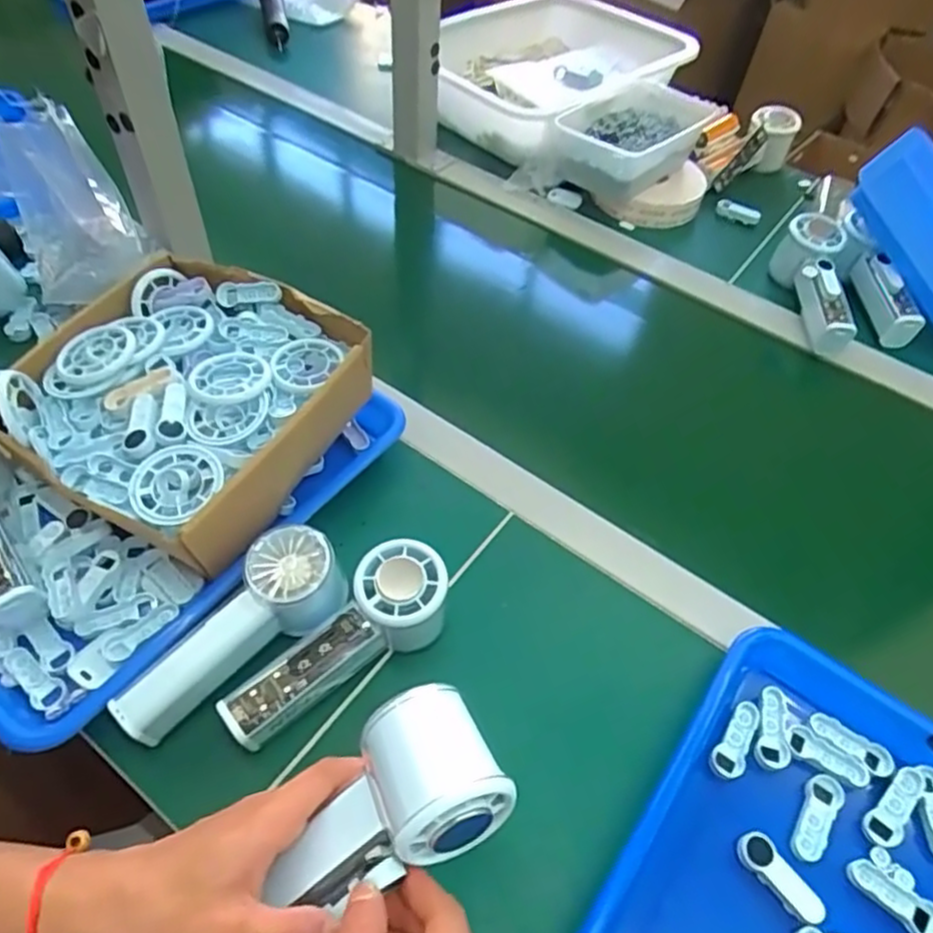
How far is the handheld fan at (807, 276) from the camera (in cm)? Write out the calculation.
Opposite edges: (804, 212), (818, 355)
Real span ≈ 14.6 cm
Span in pixels = sqrt((818 - 804)^2 + (355 - 212)^2) = 144 px
Focal length ≈ 680 px
Depth = focal length * real span / span in pixels = 680 * 14.6 / 144 = 68.9 cm
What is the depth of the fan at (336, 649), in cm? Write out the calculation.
Opposite edges: (244, 748), (439, 554)
Real span ≈ 17.8 cm
Span in pixels = sqrt((439 - 244)^2 + (748 - 554)^2) = 275 px
Depth = focal length * real span / span in pixels = 680 * 17.8 / 275 = 44.0 cm
